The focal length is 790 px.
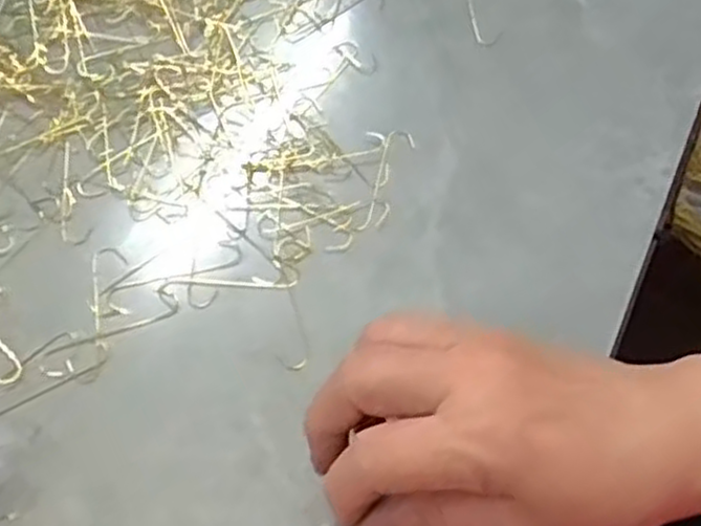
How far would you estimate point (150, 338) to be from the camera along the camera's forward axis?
0.35 m

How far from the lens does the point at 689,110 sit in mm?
404

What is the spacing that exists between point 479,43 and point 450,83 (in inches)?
1.47

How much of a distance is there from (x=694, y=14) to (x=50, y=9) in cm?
36.5

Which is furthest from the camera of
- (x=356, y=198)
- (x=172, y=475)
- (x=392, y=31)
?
(x=392, y=31)

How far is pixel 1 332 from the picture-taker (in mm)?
348

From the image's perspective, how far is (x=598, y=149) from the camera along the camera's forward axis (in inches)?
15.85

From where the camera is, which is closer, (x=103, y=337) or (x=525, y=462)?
(x=525, y=462)

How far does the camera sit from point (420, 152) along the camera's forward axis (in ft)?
1.29

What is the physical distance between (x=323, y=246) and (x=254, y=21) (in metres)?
0.15

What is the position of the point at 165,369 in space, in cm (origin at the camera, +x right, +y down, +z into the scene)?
(-7.9, 4.5, 34.2)

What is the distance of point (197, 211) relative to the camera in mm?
377

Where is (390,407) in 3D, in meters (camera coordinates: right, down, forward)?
(0.013, 0.048, 0.267)

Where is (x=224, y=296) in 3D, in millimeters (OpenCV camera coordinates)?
(-56, 15, 359)

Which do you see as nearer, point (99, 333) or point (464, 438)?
point (464, 438)

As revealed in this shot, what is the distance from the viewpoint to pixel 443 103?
409 millimetres

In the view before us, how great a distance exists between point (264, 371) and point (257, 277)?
1.77 inches

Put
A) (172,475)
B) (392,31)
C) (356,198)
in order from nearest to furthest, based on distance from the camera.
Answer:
(172,475)
(356,198)
(392,31)

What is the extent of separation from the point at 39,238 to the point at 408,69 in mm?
204

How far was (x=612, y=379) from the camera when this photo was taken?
27.7 cm

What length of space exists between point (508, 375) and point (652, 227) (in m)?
0.15

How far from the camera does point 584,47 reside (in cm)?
43.5

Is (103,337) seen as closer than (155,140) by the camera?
Yes
